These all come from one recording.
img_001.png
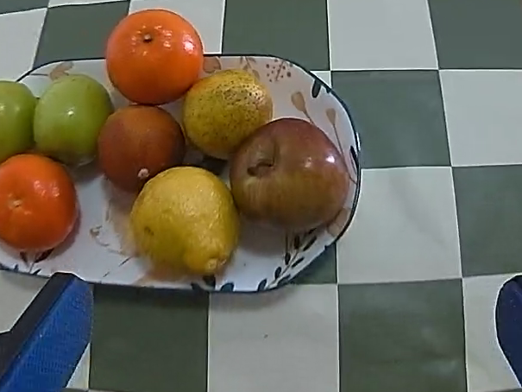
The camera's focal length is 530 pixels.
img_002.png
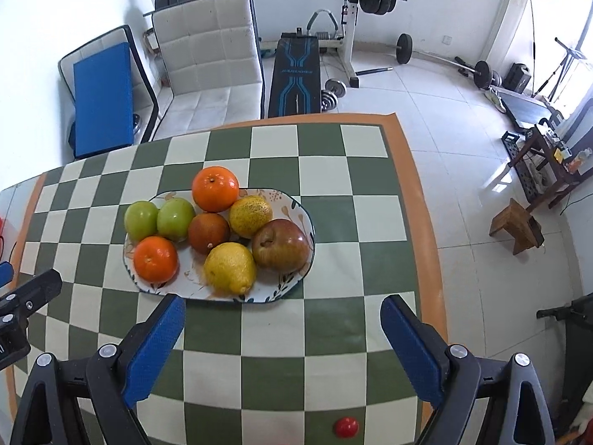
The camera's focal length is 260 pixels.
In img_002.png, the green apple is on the left.
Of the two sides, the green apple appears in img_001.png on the left.
